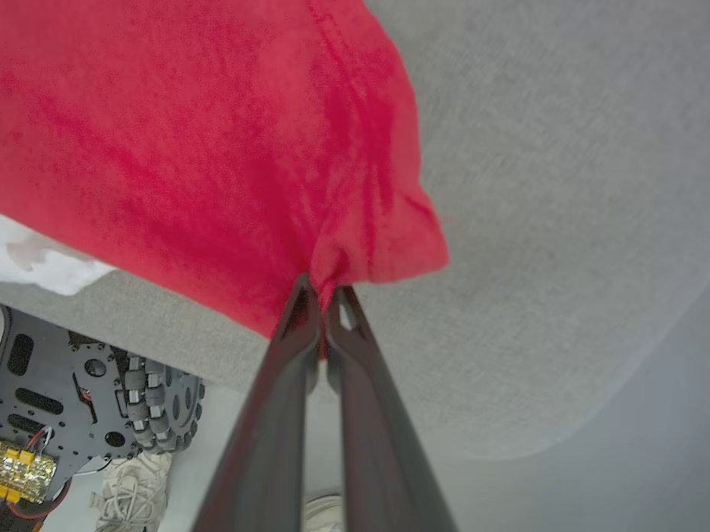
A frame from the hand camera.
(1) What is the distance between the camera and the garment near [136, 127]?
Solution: That's 15 centimeters.
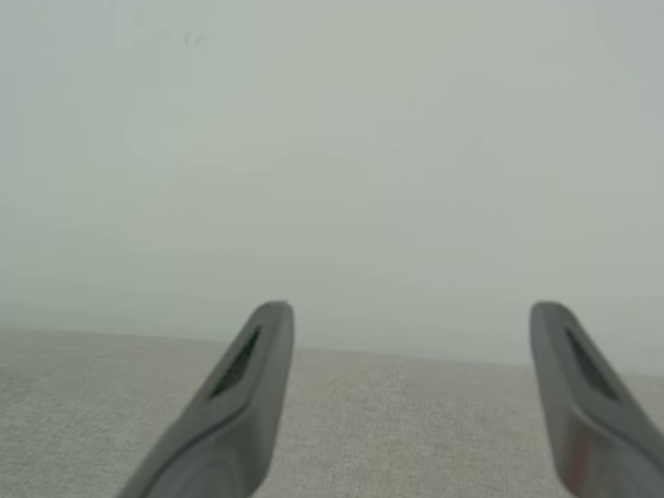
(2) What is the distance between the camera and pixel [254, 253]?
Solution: That's 68 centimeters.
